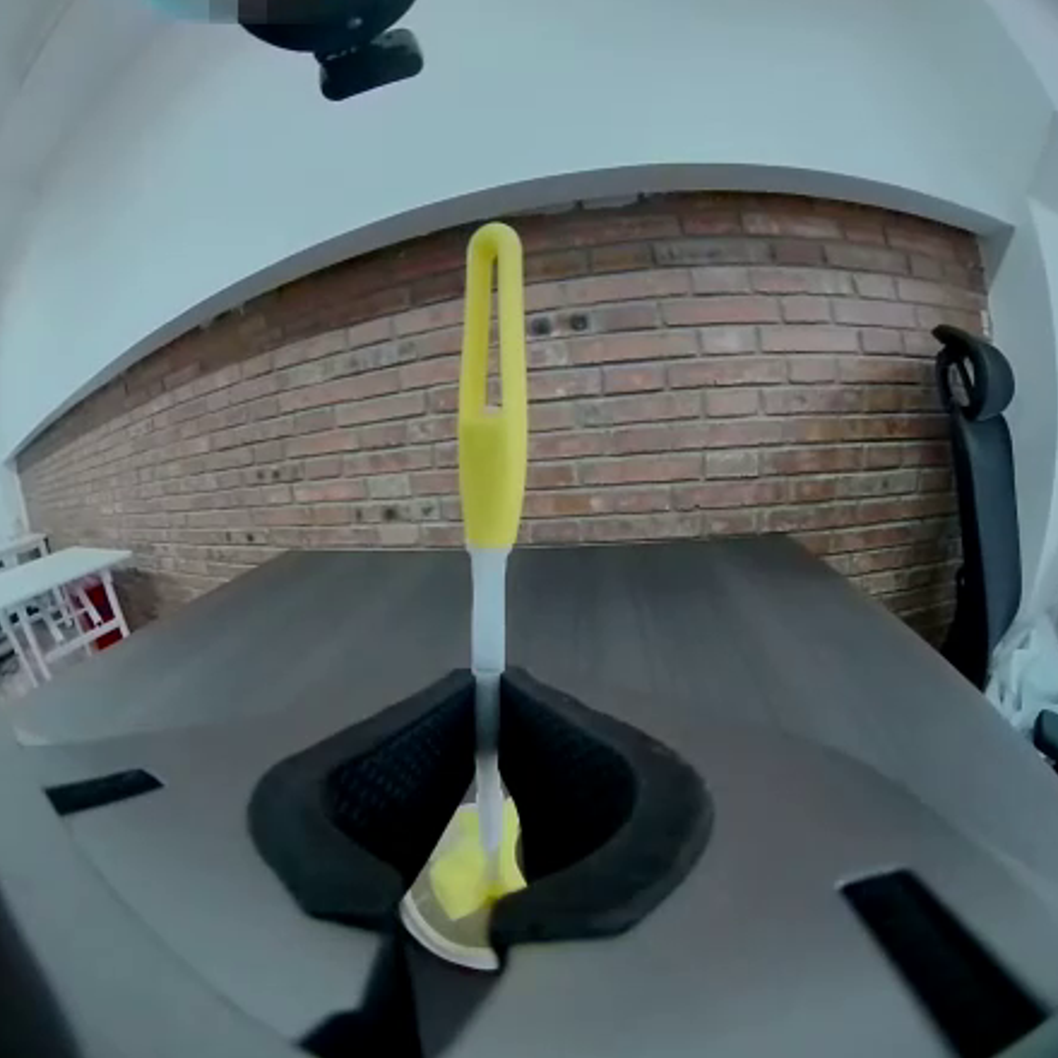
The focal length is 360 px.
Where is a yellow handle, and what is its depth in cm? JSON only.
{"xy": [494, 434], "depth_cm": 10.0}
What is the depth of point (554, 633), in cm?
44.5
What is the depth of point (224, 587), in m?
0.668
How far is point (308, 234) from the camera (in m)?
0.586
